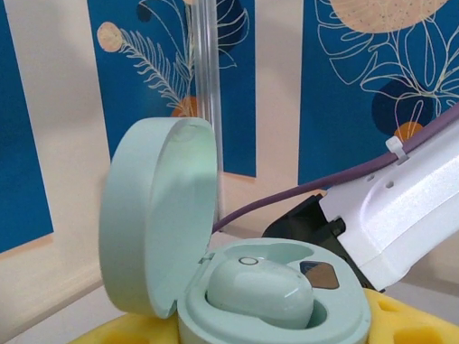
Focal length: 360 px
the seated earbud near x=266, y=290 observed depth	6.6 cm
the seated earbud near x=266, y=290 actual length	2.1 cm
